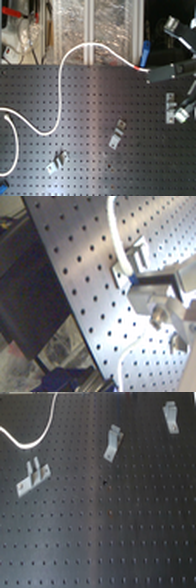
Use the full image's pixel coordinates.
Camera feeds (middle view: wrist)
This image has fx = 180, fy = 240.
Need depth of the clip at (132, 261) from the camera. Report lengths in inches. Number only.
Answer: 10.8
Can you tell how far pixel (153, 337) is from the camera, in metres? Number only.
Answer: 0.343
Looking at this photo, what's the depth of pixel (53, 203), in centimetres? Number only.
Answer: 22.1
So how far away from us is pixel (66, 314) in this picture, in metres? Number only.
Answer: 0.422
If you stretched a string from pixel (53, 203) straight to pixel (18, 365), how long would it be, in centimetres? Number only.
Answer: 55.9
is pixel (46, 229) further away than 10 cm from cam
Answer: yes
